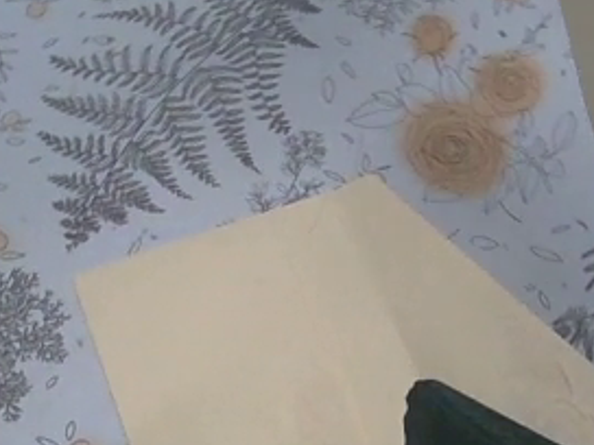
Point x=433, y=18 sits four hundred millimetres from the camera.
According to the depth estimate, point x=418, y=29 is three hundred ninety-six millimetres from the camera.
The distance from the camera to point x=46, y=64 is three hundred sixty millimetres.
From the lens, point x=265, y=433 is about three hundred nine millimetres away.
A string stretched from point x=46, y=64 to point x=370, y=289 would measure one hundred sixty-five millimetres.
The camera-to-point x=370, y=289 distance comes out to three hundred forty millimetres.
